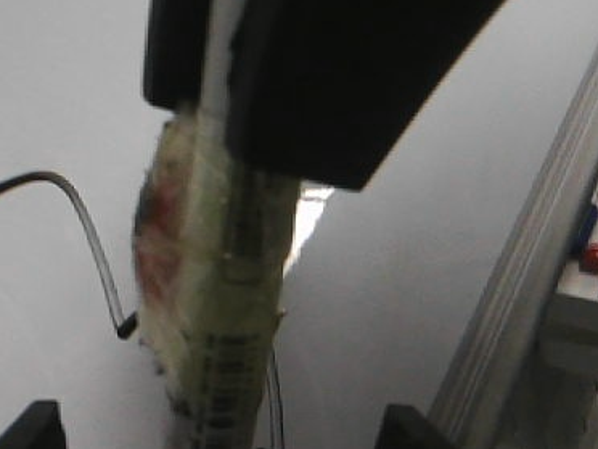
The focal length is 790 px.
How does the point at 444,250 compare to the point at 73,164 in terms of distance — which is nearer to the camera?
the point at 73,164

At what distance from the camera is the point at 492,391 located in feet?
0.775

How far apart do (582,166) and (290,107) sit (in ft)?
0.756

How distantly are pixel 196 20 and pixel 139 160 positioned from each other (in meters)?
0.125

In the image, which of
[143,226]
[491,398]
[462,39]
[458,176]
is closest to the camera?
[462,39]

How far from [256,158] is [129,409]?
0.387ft

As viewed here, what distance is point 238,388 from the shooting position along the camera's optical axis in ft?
0.368

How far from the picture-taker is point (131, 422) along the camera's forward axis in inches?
7.50

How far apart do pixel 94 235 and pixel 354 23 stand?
0.450ft

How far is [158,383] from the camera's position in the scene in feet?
0.648

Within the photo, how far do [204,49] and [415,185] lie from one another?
16.8 cm

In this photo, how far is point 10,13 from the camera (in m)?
0.226

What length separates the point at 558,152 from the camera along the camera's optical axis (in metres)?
0.301

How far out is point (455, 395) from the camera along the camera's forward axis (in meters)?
0.234

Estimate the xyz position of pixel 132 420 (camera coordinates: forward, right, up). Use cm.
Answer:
(19.1, -4.1, -4.8)

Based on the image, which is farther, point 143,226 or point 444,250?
point 444,250

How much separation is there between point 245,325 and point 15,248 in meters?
0.111

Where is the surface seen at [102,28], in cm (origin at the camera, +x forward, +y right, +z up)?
(23.8, -6.0, 6.0)

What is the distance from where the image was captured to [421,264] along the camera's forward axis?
0.252 meters

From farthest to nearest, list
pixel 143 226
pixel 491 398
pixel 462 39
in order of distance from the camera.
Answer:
pixel 491 398
pixel 143 226
pixel 462 39

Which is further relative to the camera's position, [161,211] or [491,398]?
[491,398]

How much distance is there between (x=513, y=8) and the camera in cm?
32.7

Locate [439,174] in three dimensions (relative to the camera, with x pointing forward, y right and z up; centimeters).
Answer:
(27.1, 4.6, 1.7)
